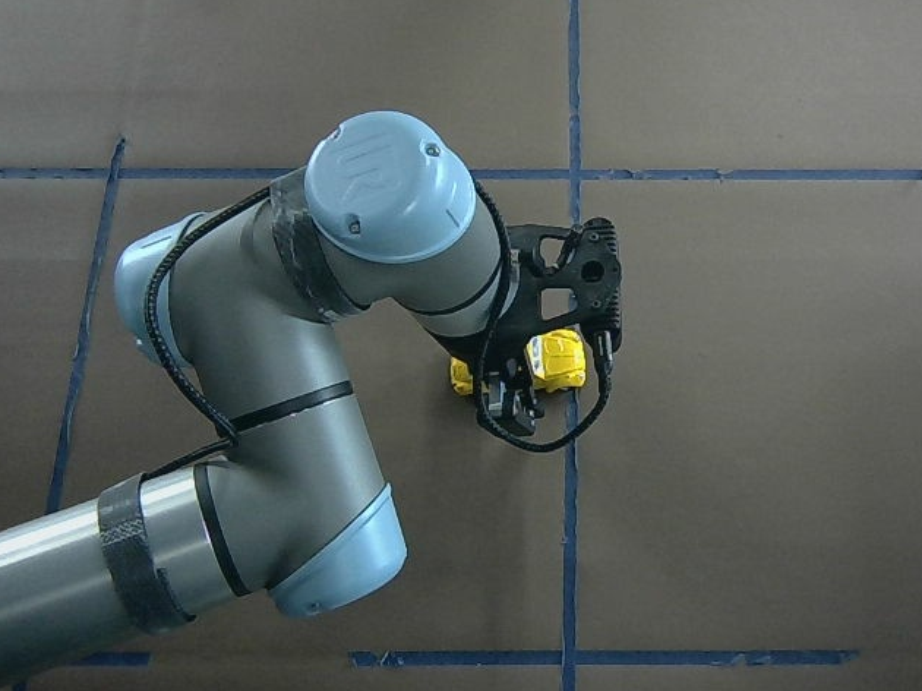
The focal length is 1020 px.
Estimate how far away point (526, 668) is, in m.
0.755
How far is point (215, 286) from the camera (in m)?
0.528
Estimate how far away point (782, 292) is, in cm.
86.0
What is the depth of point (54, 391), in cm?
82.2
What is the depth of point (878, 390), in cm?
83.0
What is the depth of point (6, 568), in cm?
49.6
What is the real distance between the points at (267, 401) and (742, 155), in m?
0.512
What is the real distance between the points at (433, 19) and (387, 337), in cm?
31.0
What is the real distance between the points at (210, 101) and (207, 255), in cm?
44.8
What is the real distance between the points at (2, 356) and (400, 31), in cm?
43.6
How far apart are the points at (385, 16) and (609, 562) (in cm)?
53.5
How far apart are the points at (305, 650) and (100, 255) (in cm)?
37.6
